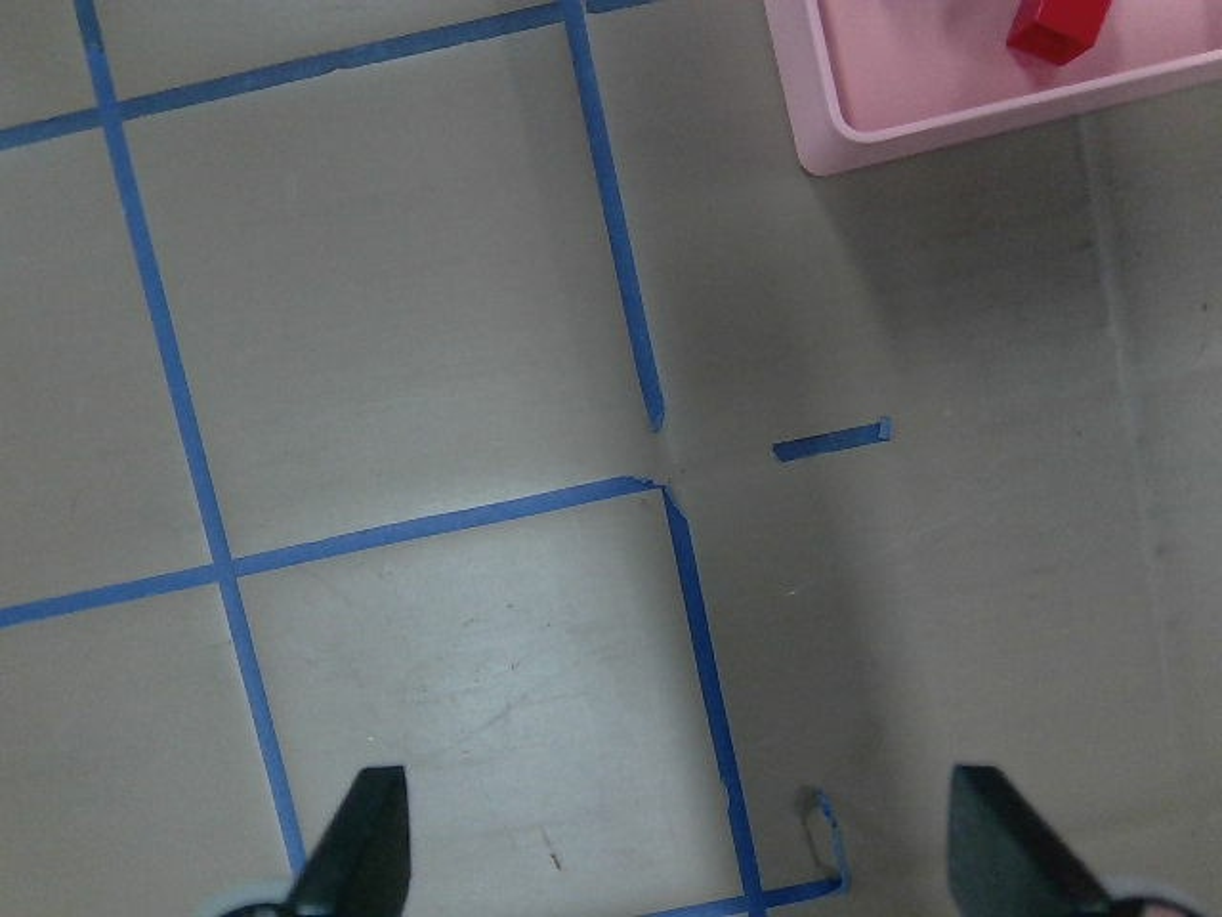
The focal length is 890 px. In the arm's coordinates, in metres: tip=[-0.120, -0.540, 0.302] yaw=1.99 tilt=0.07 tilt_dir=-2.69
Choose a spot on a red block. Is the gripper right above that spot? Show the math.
Red block: pixel (1041, 37)
Going straight down, the gripper lands at: (646, 545)
Error right in the image ≈ 0.194 m
Error up in the image ≈ 0.244 m
Image right, in the arm's axes = (cos(yaw), sin(yaw)) = (cos(1.99), sin(1.99)) = (-0.407, 0.913)
Image up, in the arm's axes = (-sin(yaw), cos(yaw)) = (-0.913, -0.407)
Move = error right × image right + error up × image up = 0.194 × (-0.407, 0.913) + 0.244 × (-0.913, -0.407) = (-0.302, 0.078) m
Target = tip + move = (-0.120, -0.540) + (-0.302, 0.078) = (-0.422, -0.462) m
Length of the move = √((-0.302)² + 0.078²) = 0.312 m
Lined up (within 0.02 m)? 0.312 ≥ 0.02, so no
